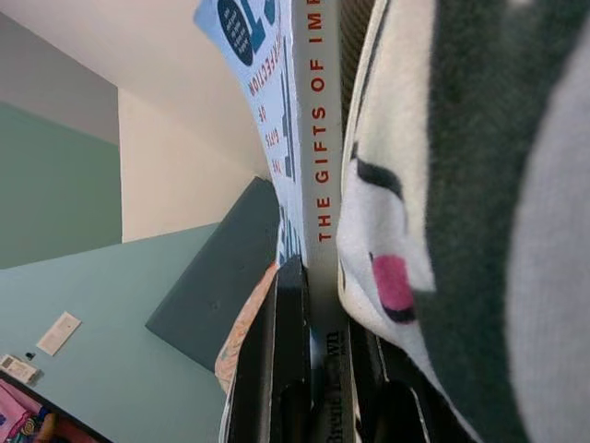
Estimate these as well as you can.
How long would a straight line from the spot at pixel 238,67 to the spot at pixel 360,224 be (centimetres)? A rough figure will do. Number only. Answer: 11
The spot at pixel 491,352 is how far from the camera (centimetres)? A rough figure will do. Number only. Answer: 5
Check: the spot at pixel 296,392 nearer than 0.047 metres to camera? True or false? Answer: false
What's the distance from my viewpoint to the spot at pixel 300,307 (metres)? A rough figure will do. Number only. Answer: 0.08
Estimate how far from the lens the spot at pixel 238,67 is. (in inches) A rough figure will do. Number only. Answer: 6
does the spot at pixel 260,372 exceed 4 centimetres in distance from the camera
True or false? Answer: true
